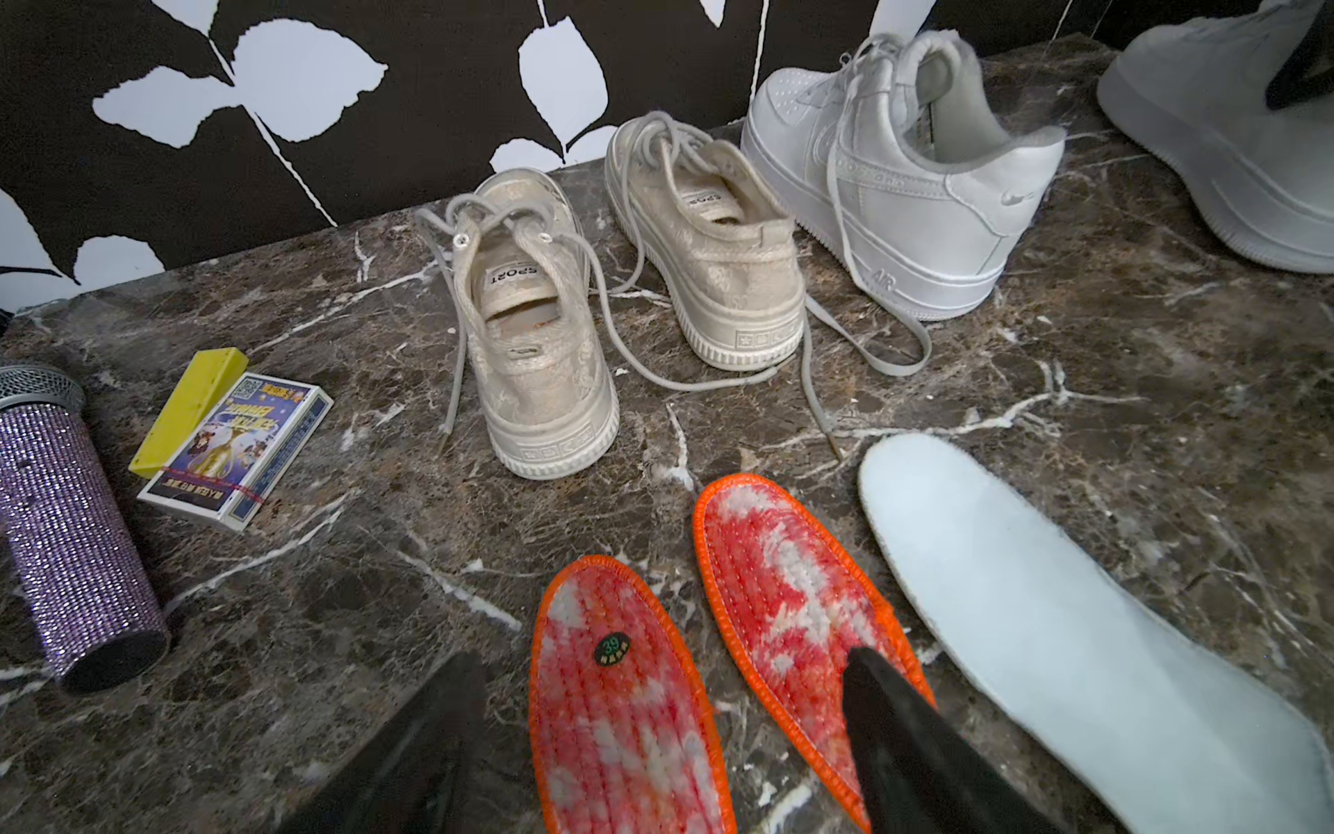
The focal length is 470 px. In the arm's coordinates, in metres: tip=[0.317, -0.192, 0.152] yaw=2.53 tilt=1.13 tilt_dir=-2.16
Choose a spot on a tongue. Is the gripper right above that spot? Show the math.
Tongue: at (516, 282)
Where the gripper would land: (669, 729)
Offset right in the image ≈ -0.088 m
Offset up in the image ≈ 0.216 m
Image right, in the arm's axes = (cos(yaw), sin(yaw)) = (cos(2.53), sin(2.53)) = (-0.819, 0.574)
Image up, in the arm's axes = (-sin(yaw), cos(yaw)) = (-0.574, -0.819)
Move = offset right · image right + offset up · image up = -0.088 · (-0.819, 0.574) + 0.216 · (-0.574, -0.819) = (-0.052, -0.227) m
New position = tip + move = (0.317, -0.192) + (-0.052, -0.227) = (0.265, -0.419) m
Distance to move = √((-0.052)² + (-0.227)²) = 0.233 m
Lined up (within 0.02 m)? 0.233 ≥ 0.02, so no
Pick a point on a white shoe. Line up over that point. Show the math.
White shoe: at (919, 203)
Where the gripper would land: (669, 729)
Offset right in the image ≈ 0.158 m
Offset up in the image ≈ 0.240 m
Image right, in the arm's axes = (cos(yaw), sin(yaw)) = (cos(2.53), sin(2.53)) = (-0.819, 0.574)
Image up, in the arm's axes = (-sin(yaw), cos(yaw)) = (-0.574, -0.819)
Move = offset right · image right + offset up · image up = 0.158 · (-0.819, 0.574) + 0.240 · (-0.574, -0.819) = (-0.267, -0.106) m
New position = tip + move = (0.317, -0.192) + (-0.267, -0.106) = (0.050, -0.298) m
Distance to move = √((-0.267)² + (-0.106)²) = 0.287 m
Lined up already (within 0.02 m)? 0.287 ≥ 0.02, so no
